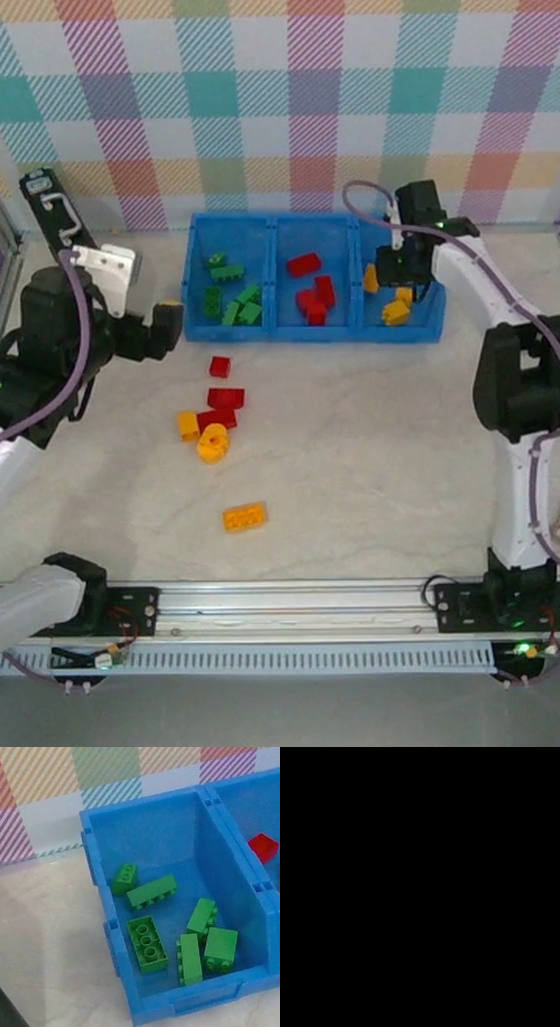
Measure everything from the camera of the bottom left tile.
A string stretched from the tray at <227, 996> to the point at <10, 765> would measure 37.9 cm.
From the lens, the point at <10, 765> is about 51.7 cm away.
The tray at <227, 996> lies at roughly 40.7 cm from the camera.
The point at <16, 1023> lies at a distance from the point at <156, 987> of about 16.9 cm.
